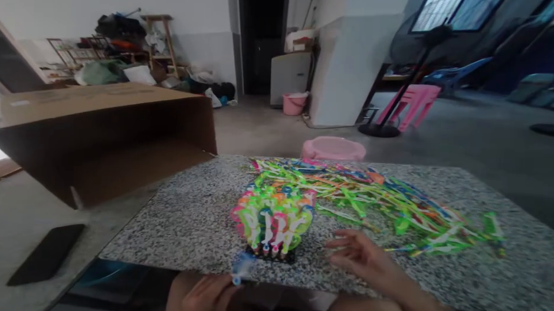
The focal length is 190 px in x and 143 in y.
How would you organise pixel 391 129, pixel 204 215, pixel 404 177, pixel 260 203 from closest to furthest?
pixel 260 203
pixel 204 215
pixel 404 177
pixel 391 129

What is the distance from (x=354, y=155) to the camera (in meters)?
1.06

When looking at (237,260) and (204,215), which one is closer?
(237,260)

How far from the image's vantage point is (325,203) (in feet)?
1.91

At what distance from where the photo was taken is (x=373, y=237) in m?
0.48

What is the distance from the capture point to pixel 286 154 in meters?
1.76

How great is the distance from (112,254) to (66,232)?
180mm

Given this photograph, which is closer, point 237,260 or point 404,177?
point 237,260

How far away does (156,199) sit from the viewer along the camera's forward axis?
1.789 ft

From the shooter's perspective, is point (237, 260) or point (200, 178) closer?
point (237, 260)

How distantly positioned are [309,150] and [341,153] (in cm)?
17.0

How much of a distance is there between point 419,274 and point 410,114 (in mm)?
2592

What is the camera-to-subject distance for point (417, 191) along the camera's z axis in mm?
655

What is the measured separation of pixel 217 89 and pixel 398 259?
3.57 meters

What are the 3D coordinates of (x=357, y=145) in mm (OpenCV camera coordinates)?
(441, -68, 1147)

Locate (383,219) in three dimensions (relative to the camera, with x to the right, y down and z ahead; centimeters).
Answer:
(29.8, 24.4, 55.0)

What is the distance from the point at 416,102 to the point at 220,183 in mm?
2501

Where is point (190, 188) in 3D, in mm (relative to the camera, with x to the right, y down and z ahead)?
(-303, 153, 606)

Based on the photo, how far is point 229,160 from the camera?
31.28 inches

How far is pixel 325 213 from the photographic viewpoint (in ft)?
1.79

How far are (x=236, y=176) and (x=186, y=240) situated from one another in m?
0.34

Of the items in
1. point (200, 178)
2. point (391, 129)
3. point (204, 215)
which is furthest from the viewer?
point (391, 129)

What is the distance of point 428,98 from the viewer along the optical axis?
7.435ft
